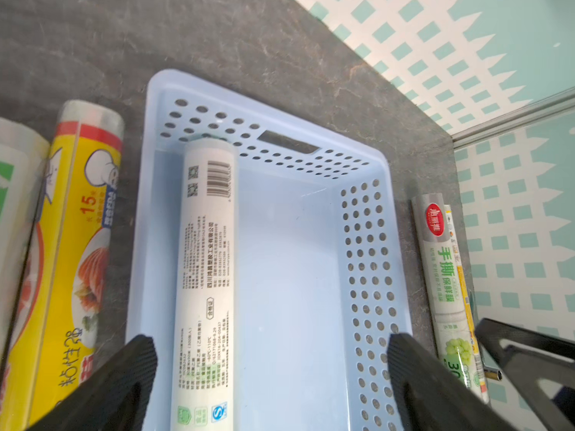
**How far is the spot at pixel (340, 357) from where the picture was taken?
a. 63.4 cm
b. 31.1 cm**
b. 31.1 cm

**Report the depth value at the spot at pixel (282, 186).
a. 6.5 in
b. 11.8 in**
b. 11.8 in

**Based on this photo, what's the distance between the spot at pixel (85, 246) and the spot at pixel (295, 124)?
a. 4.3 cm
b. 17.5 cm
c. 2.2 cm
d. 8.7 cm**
b. 17.5 cm

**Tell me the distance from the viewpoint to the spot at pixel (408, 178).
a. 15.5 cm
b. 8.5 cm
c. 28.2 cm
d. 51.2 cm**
d. 51.2 cm

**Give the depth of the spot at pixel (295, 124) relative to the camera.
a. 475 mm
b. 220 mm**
b. 220 mm

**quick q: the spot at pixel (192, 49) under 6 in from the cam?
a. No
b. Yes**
a. No

